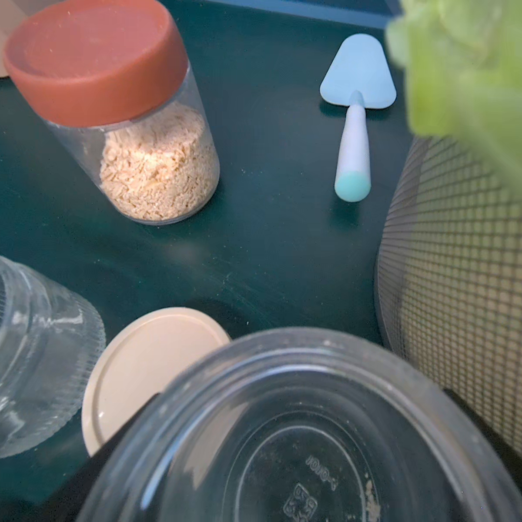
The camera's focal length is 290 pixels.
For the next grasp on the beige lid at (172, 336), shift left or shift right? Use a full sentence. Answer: The beige lid at (172, 336) is positioned to the gripper's left.
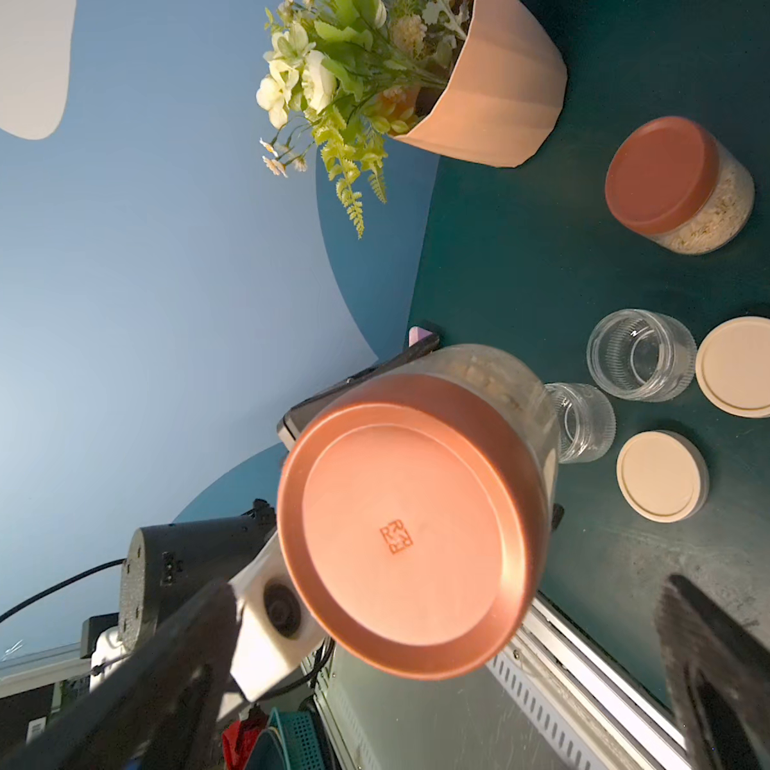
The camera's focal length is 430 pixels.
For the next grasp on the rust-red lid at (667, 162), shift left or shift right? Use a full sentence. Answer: The rust-red lid at (667, 162) is positioned to the gripper's right.
